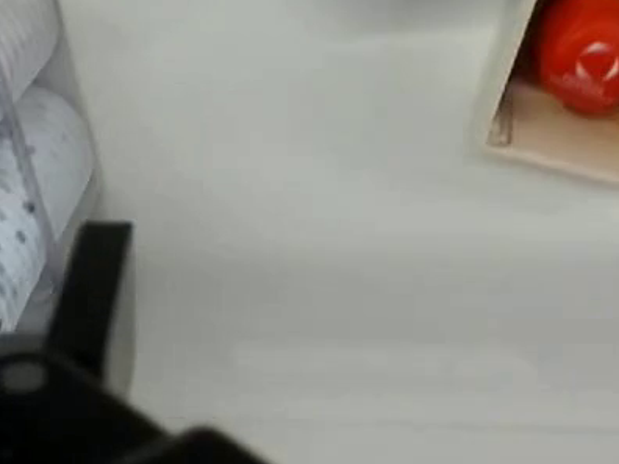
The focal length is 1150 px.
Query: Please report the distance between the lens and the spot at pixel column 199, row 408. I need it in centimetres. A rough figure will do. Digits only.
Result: 84
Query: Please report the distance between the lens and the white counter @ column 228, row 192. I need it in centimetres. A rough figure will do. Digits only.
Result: 71
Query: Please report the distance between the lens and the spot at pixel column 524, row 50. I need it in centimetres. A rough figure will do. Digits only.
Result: 62
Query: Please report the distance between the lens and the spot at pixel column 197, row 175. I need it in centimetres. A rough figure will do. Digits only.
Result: 71
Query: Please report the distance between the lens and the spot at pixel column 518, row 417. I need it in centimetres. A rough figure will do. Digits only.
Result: 80
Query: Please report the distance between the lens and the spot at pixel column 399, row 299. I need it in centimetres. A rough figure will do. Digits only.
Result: 75
